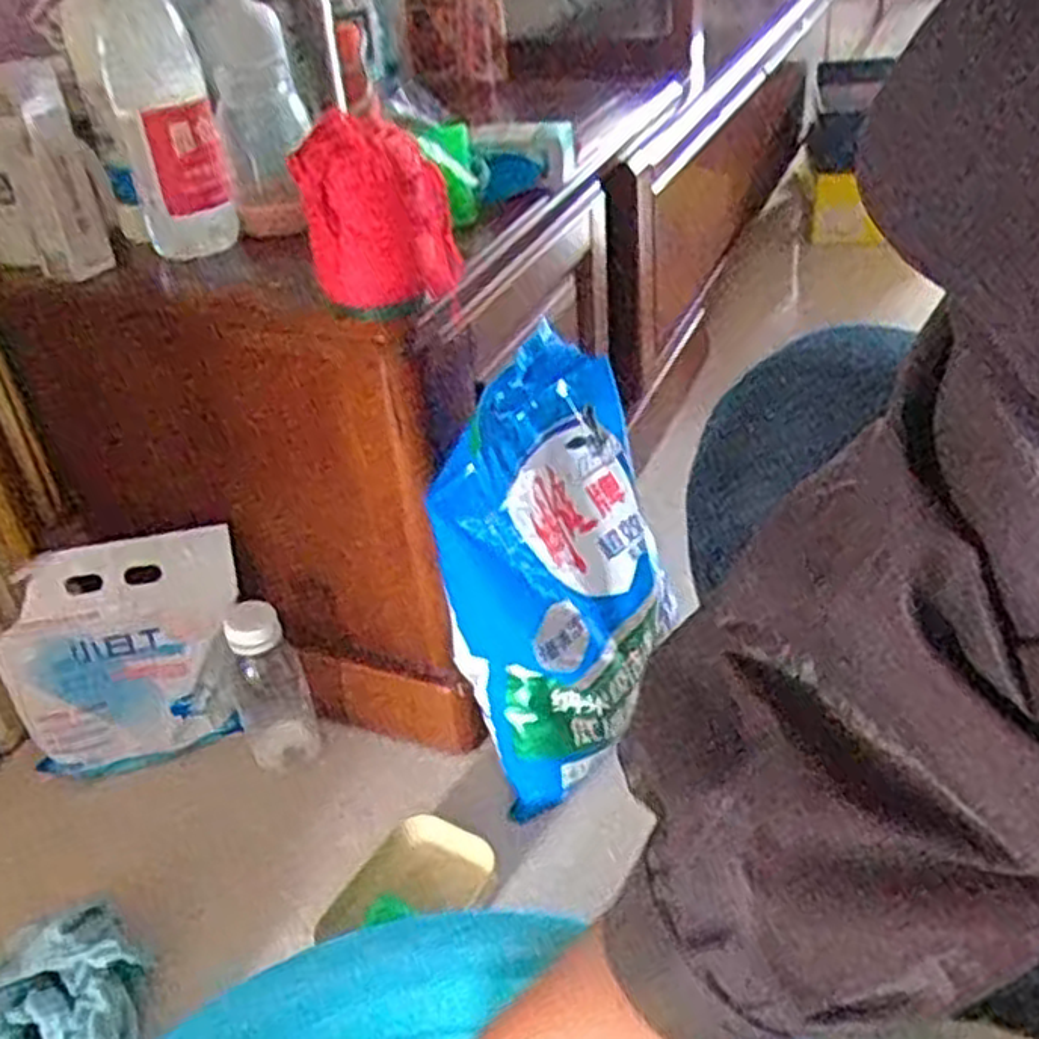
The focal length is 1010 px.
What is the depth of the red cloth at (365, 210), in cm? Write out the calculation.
Edges: (334, 108), (383, 310)
True size ~ 12.6 cm
Size in pixels = sqrt((383 - 334)**2 + (310 - 108)**2) = 208 px
Distance from the camera = focal length * true size / size in pixels = 1010 * 12.6 / 208 = 61.2 cm
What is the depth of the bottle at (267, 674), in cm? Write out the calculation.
Edges: (246, 600), (289, 765)
True size ~ 13.7 cm
Size in pixels = sqrt((289 - 246)**2 + (765 - 600)**2) = 171 px
Distance from the camera = focal length * true size / size in pixels = 1010 * 13.7 / 171 = 80.9 cm
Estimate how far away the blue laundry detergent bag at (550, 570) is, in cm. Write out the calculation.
Edges: (547, 323), (518, 820)
True size ~ 37.8 cm
Size in pixels = sqrt((547 - 518)**2 + (820 - 323)**2) = 498 px
Distance from the camera = focal length * true size / size in pixels = 1010 * 37.8 / 498 = 76.7 cm
